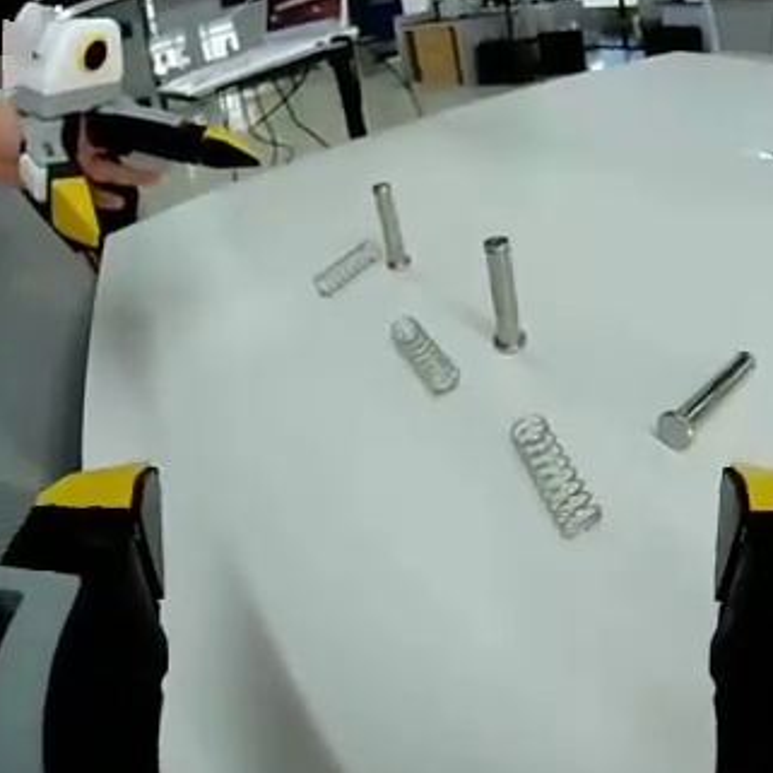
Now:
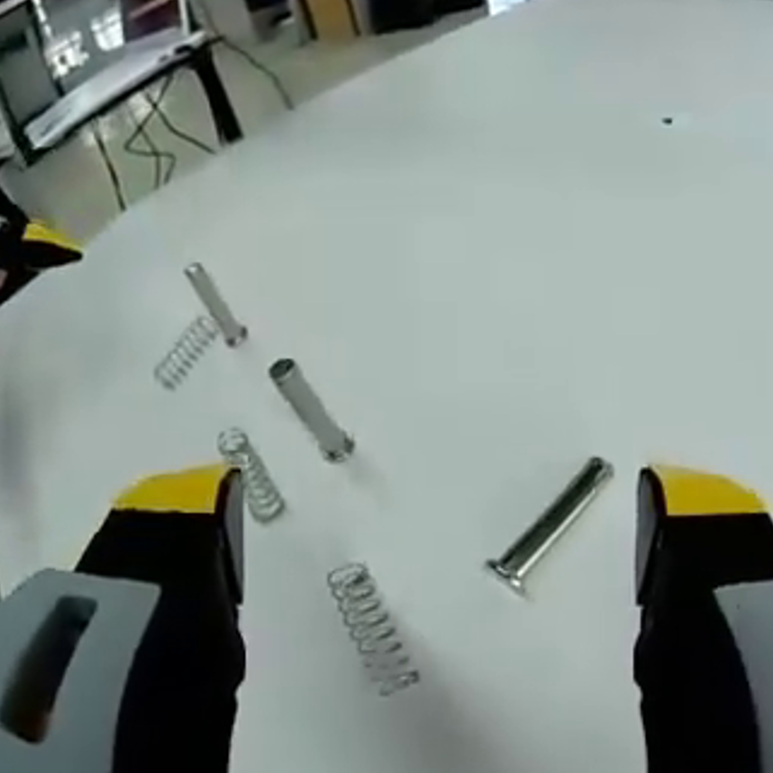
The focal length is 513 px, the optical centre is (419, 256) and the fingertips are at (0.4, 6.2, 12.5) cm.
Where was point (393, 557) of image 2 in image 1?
[569, 416]
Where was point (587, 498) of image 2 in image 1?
[739, 376]
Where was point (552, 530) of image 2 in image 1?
[715, 392]
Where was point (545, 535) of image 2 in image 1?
[711, 394]
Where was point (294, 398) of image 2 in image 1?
[497, 273]
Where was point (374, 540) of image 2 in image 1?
[548, 404]
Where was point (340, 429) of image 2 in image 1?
[517, 322]
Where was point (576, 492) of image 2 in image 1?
[733, 370]
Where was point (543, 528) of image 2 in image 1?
[710, 390]
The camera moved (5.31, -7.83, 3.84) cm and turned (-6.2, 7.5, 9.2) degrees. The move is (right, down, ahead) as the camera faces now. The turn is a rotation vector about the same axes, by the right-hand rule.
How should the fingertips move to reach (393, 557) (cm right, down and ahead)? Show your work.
Same point in image 1: (569, 416)
Lens distortion: too large to triangulate
Estimated depth: about 17.0 cm
Right of the camera: about -1.0 cm
Down from the camera: about 11.4 cm
Offset = (right, down, depth) - fingertips = (-1.0, 11.4, 17.0) - (0.4, 6.2, 12.5) = (-1.4, 5.2, 4.5) cm
Between the fingers? no
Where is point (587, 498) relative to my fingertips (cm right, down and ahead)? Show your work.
Same point in image 1: (739, 376)
Lens distortion: too large to triangulate
Estimated depth: about 16.4 cm
Right of the camera: about 6.1 cm
Down from the camera: about 8.8 cm
Offset = (right, down, depth) - fingertips = (6.1, 8.8, 16.4) - (0.4, 6.2, 12.5) = (5.7, 2.6, 3.9) cm
Between the fingers? no
